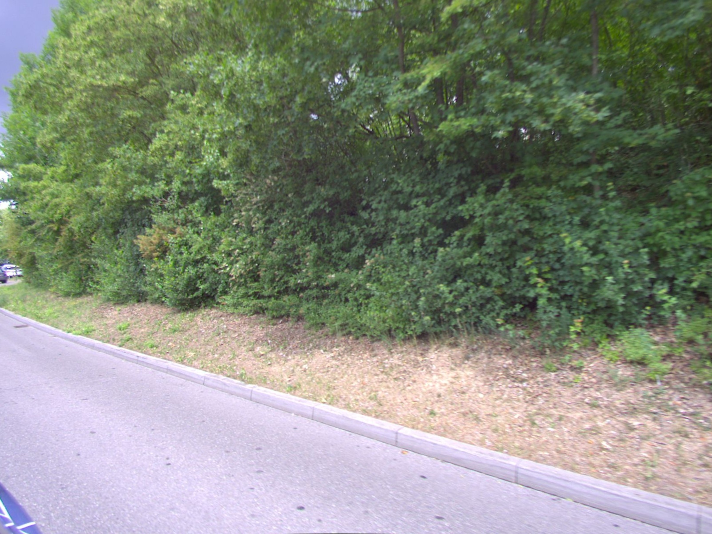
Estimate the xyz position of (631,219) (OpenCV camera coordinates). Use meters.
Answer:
(2.54, -0.43, 4.19)

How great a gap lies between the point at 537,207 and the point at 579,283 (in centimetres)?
82

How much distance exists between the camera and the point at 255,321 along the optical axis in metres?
7.59

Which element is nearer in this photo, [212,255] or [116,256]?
[212,255]

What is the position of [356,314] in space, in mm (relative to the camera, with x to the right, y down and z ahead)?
(2, 634, 6115)

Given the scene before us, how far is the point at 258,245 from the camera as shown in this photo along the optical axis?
7.51m

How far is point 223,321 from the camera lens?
313 inches

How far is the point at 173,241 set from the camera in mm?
8885

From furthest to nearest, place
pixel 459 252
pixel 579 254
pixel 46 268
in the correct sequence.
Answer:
pixel 46 268, pixel 459 252, pixel 579 254

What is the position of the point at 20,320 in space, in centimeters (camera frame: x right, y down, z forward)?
(-963, 150, 1245)

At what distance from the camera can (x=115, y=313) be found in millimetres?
10413

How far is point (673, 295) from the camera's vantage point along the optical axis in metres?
3.95

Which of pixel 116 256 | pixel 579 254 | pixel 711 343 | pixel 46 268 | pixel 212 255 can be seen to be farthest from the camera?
pixel 46 268

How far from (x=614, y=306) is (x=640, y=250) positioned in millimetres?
655

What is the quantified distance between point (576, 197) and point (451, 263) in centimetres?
143

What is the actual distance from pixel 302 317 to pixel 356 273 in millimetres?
1219

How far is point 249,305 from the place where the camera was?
8.11 m

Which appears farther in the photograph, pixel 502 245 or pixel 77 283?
pixel 77 283

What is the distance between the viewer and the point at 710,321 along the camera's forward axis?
3.85 m

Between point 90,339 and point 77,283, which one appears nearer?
point 90,339

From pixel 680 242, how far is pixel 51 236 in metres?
19.7

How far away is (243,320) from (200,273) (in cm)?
158

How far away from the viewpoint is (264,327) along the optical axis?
7.22 m
